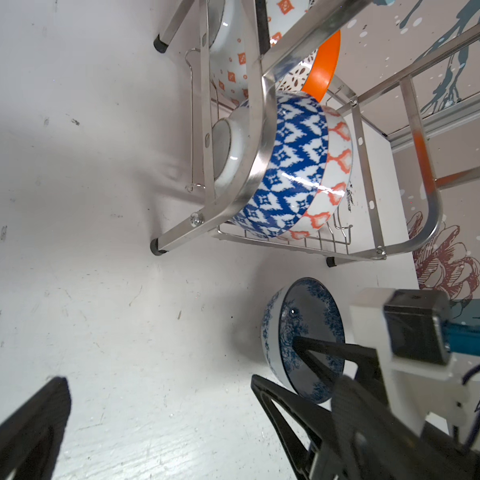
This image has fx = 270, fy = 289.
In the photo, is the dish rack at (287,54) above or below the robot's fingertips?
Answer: In the photo, the dish rack at (287,54) is above the robot's fingertips.
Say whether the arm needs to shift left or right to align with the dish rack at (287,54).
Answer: Right.
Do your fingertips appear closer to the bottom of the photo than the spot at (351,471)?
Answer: No.
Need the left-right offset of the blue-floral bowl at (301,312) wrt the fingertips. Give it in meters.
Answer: About 0.122 m right.
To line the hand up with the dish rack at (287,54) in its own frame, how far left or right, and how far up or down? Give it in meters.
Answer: You'd move 0.049 m right and 0.104 m up.
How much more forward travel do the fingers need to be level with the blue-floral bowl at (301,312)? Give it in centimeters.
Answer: Close to 18.2 cm.
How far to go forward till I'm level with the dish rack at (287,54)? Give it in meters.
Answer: Still 0.109 m.
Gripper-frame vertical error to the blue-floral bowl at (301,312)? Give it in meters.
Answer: Shift 0.131 m down.
